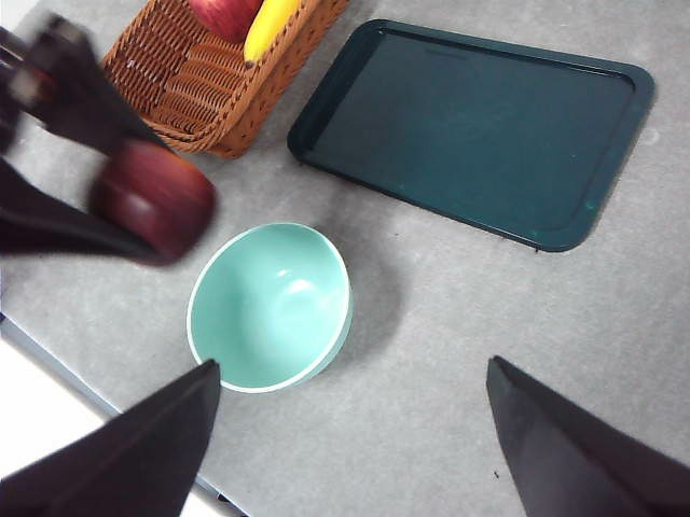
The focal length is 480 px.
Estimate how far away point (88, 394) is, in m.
0.415
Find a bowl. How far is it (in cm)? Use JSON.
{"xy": [271, 305], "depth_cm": 37.7}
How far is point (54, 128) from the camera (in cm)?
22.8
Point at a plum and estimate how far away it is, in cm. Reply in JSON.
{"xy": [157, 205], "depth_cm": 20.5}
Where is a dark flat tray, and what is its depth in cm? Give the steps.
Location: (475, 130)
Endpoints: (331, 66), (620, 169)
Size in the image = √((620 - 331)² + (169 - 66)²) = 307 px
Actual size ≈ 27.0 cm
Distance = focal length · actual size / size in the image = 480 · 27.0 / 307 = 42.2 cm
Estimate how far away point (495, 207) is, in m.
0.361
